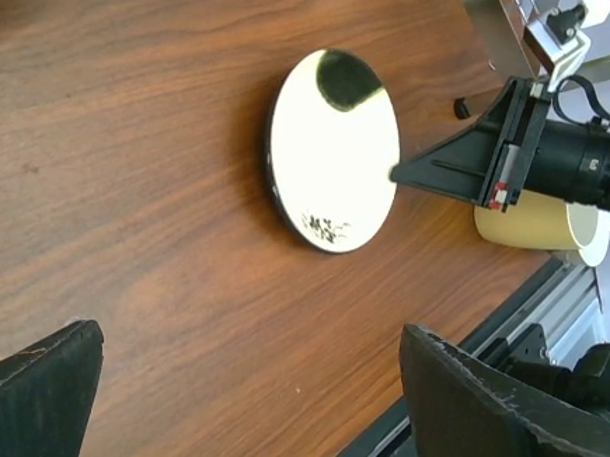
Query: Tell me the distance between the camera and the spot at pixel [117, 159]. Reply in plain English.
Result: From where the picture was taken, the spot at pixel [117, 159] is about 0.32 m away.
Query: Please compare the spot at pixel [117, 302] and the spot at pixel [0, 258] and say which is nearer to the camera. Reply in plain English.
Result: Of the spot at pixel [117, 302] and the spot at pixel [0, 258], the lower depth value goes to the spot at pixel [0, 258].
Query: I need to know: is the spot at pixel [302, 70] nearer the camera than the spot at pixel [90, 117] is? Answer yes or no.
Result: no
